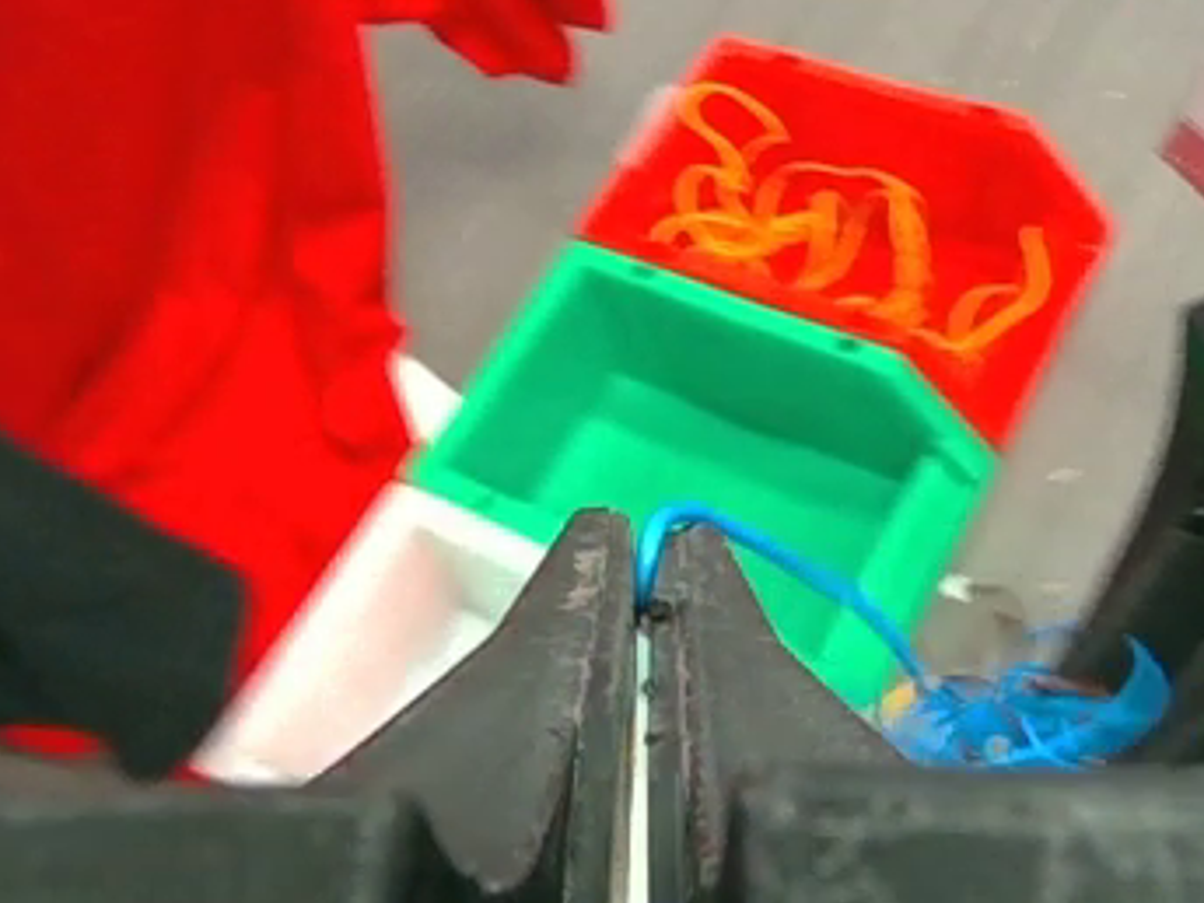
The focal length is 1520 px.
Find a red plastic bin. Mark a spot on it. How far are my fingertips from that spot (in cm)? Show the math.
Where the fingertips would meet: at (632, 545), depth ≈ 14.9 cm
Red plastic bin: at (859, 197), depth ≈ 65.1 cm
Forward = object depth - fingertip depth = 65.1 - 14.9 = 50.2 cm
Right of the fingertips ≈ 8.9 cm
Down from the fingertips ≈ -8.9 cm
Straight-line distance = √(forward² + right² + down²) = √(50.2² + 8.9² + (-8.9)²) = 51.8 cm
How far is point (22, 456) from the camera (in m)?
0.396
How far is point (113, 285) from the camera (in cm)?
63.1
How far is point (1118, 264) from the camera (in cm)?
64.3
